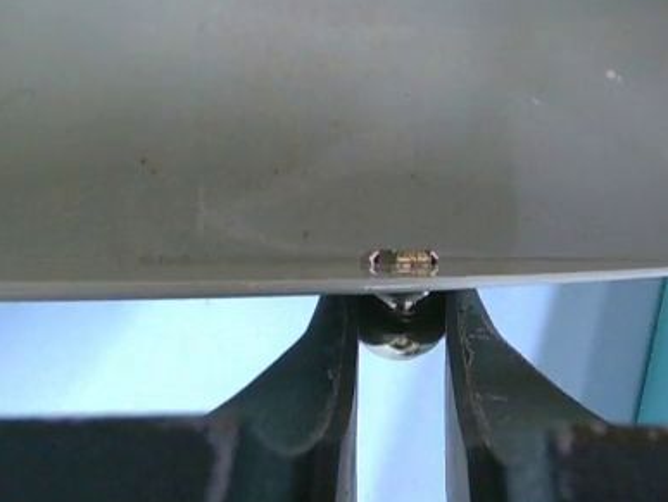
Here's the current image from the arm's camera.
The spot at [413, 494] sits 0.224 metres from the camera.
The z-distance from the camera to the spot at [59, 314] is 0.162 metres.
From the lens, the spot at [442, 482] is about 0.231 metres away.
Seen from the camera, the spot at [496, 363] lies at a depth of 0.090 metres.
Between the spot at [237, 354] and the spot at [592, 285], the more distant from the lens is the spot at [592, 285].
